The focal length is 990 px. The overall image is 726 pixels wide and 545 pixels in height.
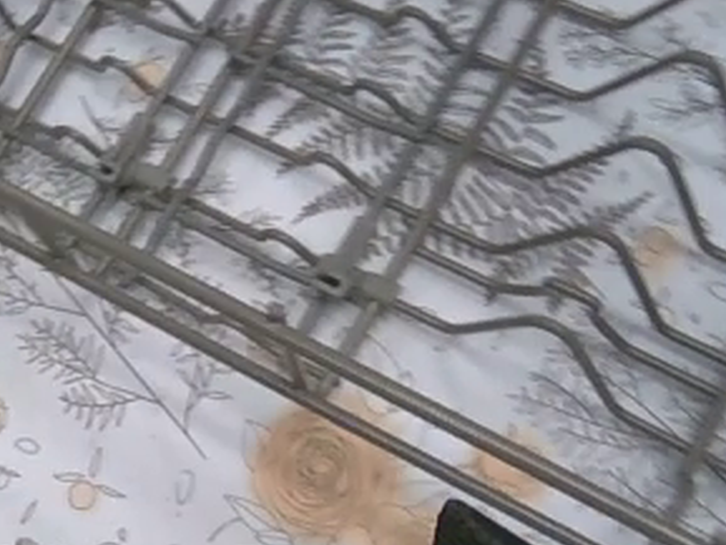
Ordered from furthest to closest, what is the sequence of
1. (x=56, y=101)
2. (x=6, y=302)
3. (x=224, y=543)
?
(x=56, y=101) > (x=6, y=302) > (x=224, y=543)

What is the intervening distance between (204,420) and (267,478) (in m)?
0.028

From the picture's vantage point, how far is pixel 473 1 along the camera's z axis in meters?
0.353

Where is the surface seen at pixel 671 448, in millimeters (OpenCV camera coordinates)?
(88, 52, 299)

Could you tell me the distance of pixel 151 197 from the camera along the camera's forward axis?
322 mm

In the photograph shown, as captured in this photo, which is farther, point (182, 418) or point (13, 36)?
point (13, 36)

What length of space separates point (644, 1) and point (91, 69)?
18.5cm

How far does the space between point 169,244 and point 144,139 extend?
0.126 ft

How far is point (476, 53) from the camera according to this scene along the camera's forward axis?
0.341 m

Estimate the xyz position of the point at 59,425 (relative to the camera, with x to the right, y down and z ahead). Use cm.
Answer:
(-9.9, 4.9, 30.9)

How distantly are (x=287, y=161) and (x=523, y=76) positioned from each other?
79mm

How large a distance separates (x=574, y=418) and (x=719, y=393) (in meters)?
0.040

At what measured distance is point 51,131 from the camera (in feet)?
1.102

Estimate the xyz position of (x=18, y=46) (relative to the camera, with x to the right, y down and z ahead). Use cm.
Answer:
(-12.2, -8.0, 34.6)

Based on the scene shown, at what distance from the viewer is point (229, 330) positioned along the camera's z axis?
1.041ft

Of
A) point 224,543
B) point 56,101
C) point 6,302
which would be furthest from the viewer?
point 56,101

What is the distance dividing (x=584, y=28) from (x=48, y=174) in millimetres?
184

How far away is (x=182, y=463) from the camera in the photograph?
0.996 ft

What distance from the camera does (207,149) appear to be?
0.330 metres

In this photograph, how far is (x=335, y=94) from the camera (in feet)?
1.128

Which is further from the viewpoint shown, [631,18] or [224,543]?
[631,18]

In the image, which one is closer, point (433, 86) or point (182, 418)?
point (182, 418)

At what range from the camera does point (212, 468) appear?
0.993ft
